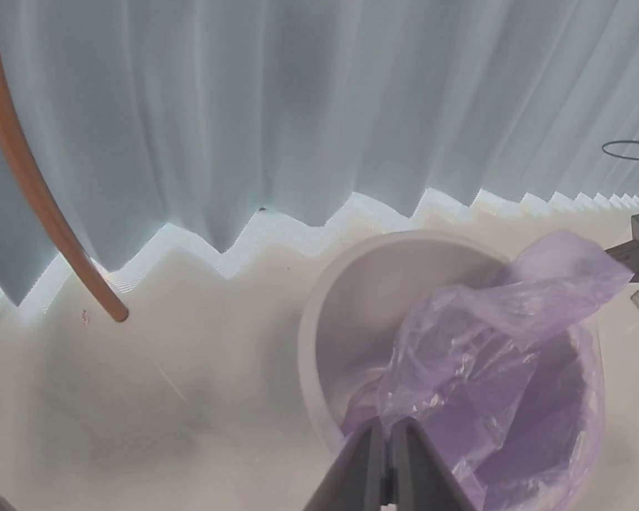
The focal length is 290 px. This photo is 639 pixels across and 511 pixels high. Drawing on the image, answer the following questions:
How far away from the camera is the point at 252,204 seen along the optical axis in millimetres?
541

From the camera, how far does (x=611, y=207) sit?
0.924m

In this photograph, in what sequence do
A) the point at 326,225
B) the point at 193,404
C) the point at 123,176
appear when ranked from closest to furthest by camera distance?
1. the point at 193,404
2. the point at 123,176
3. the point at 326,225

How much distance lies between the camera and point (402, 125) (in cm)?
49.7

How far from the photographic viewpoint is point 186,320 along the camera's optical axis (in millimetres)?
436

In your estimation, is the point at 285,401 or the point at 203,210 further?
the point at 203,210

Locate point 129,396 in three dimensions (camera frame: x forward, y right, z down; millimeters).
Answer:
(344, -270, 185)

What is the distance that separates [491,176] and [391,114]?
400 mm

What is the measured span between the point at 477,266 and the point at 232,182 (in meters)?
0.378

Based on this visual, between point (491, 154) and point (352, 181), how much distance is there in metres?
0.330

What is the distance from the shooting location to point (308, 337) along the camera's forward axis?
171 millimetres

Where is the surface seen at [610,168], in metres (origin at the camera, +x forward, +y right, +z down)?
(0.742, 1.103, -0.371)

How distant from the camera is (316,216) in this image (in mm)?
538

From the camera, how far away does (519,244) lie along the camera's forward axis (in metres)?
0.641

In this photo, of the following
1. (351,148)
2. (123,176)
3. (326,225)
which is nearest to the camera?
(123,176)

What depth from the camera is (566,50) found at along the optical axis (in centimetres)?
41.9

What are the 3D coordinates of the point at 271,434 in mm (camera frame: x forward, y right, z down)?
(331, -69, 224)

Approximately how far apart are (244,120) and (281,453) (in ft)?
1.510

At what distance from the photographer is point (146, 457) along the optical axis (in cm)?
29.3

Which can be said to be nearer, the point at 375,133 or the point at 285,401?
the point at 285,401

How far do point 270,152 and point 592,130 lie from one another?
35.53 inches

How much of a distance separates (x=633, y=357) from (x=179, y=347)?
0.938m
